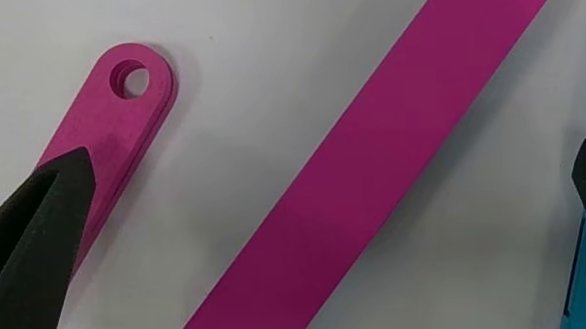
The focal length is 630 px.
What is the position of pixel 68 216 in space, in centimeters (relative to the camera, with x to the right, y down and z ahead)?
(-4.0, 0.9, 11.2)

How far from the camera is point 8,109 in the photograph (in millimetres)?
150

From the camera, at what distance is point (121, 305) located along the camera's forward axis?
0.463 ft

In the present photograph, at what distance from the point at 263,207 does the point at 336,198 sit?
21 mm

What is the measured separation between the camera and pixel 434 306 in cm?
13.6

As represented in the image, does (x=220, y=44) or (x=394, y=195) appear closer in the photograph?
(x=394, y=195)

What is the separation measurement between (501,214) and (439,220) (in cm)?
1.3

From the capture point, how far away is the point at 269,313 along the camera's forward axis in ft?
0.412

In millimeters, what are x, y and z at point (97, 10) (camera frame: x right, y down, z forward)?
(-47, -37, 153)

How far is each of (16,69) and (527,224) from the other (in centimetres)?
12.4

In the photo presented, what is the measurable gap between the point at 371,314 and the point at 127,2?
0.093 m

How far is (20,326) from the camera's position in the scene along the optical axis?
91 millimetres

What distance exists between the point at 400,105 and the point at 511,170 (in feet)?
0.101

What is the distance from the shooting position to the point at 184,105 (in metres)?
0.147

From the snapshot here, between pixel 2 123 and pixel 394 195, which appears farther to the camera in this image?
pixel 2 123

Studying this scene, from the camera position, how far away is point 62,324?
0.141 metres

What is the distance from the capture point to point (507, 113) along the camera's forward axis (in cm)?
14.1

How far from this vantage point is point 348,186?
0.421 feet

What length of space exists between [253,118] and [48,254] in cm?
5.8

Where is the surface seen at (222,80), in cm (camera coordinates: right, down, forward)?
(-1.6, -1.9, 14.7)
